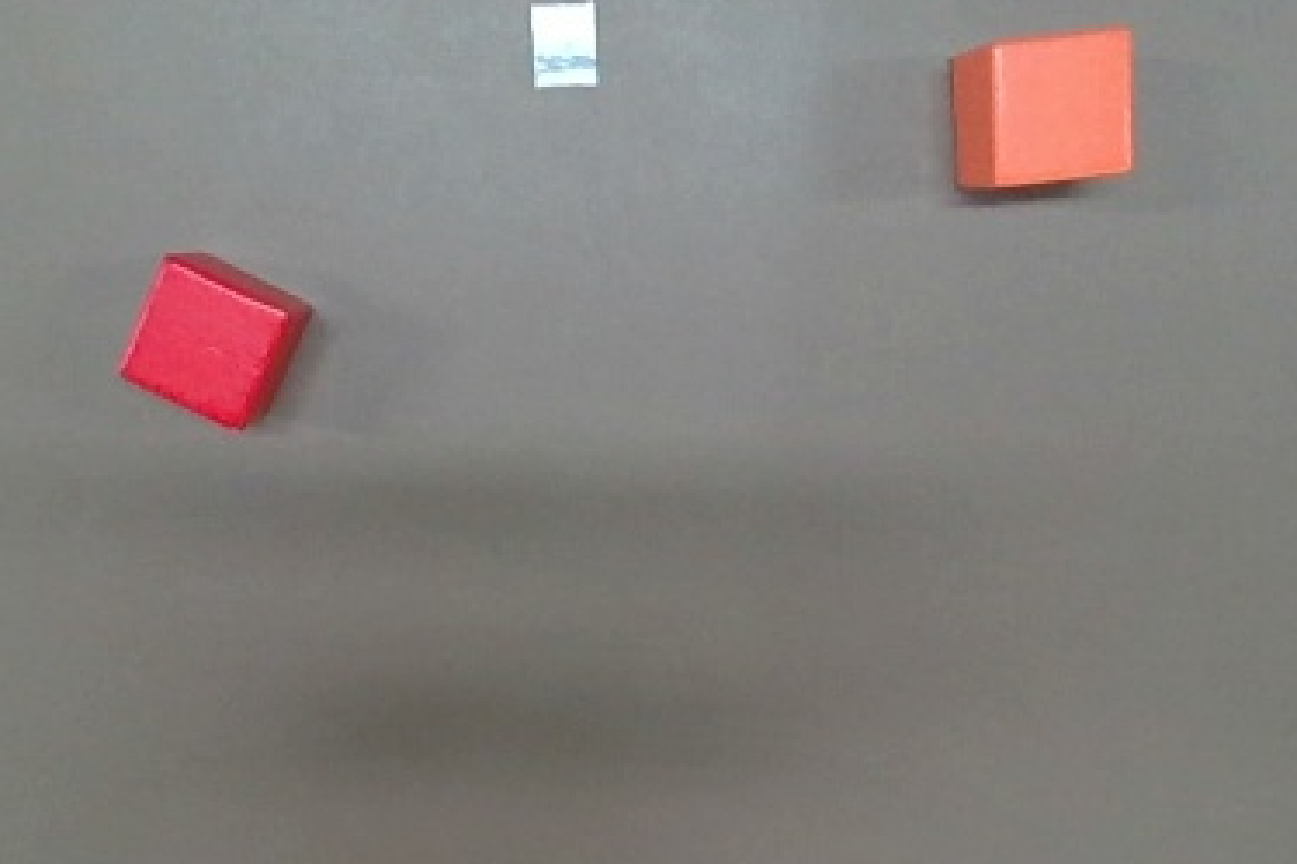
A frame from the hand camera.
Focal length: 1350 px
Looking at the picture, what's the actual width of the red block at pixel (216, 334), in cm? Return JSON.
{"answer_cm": 5}

